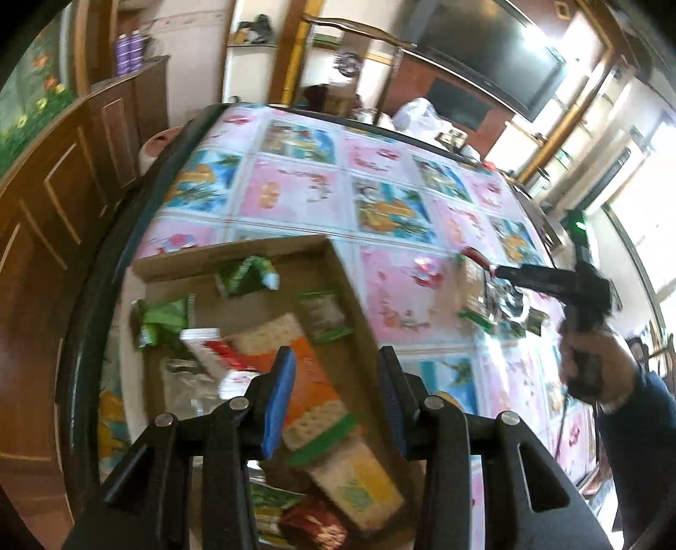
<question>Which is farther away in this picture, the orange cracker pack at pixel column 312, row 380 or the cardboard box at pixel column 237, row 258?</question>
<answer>I'd go with the cardboard box.</answer>
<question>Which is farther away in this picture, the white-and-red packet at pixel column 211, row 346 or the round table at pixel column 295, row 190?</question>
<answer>I'd go with the round table.</answer>
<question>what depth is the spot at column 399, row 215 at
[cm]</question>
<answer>It's about 37 cm away.</answer>
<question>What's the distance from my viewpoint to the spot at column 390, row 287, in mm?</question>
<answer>297 mm or so.</answer>
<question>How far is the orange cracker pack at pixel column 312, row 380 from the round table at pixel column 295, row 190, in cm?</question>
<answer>About 25 cm.</answer>
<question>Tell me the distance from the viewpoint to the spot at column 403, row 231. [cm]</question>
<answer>Roughly 35 cm from the viewpoint.</answer>
